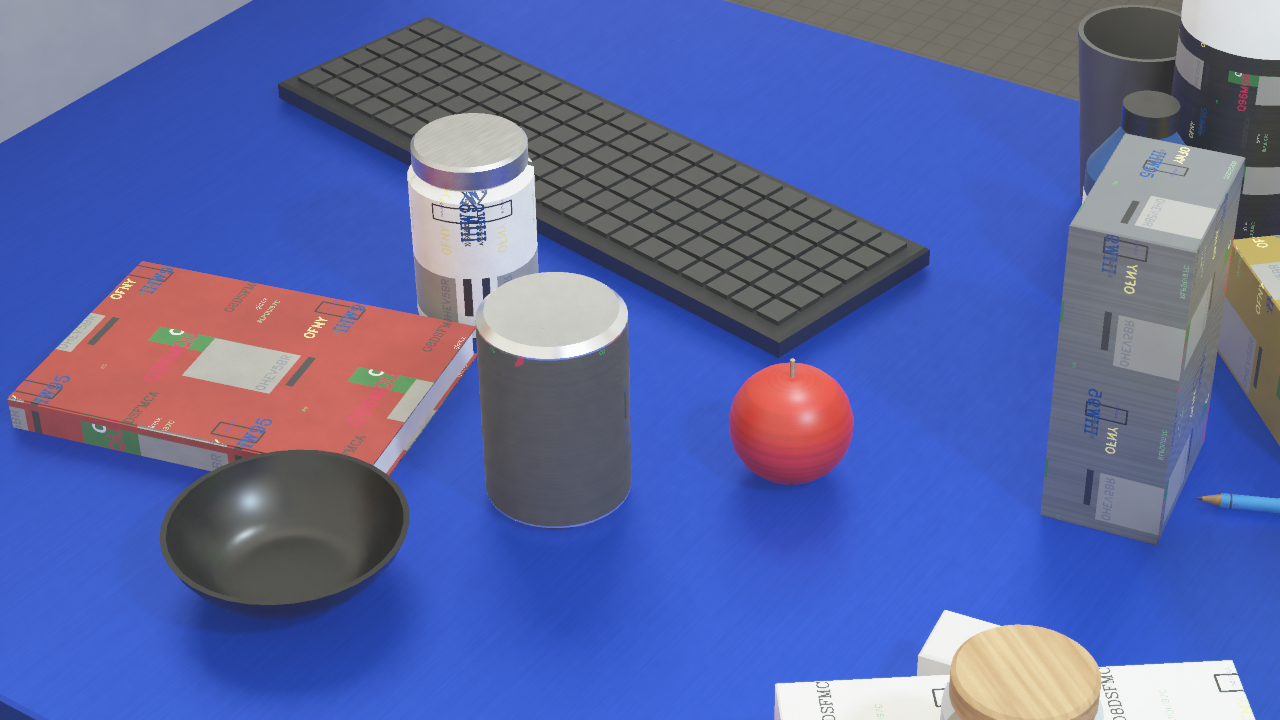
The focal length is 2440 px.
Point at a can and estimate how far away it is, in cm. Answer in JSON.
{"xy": [555, 399], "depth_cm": 116.7}
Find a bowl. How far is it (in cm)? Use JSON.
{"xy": [285, 532], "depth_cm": 121.2}
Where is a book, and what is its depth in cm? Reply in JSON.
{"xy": [242, 373], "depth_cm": 129.9}
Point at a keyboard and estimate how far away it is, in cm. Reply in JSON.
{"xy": [626, 186], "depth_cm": 145.8}
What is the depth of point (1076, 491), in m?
1.203
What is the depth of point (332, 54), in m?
1.640
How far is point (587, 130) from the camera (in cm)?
151.5
